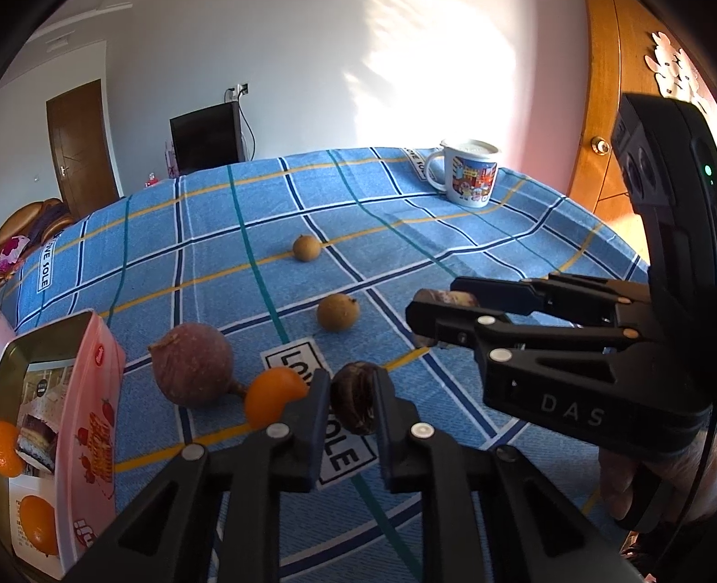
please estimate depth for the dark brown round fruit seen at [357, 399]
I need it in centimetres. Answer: 11.4 cm
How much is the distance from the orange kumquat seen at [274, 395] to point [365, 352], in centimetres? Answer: 7.4 cm
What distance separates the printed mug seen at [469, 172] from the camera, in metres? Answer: 0.363 m
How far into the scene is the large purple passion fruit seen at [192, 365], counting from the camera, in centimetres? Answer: 11.3 cm
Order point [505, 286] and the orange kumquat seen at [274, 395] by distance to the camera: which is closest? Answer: The orange kumquat seen at [274, 395]
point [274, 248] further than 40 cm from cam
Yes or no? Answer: No
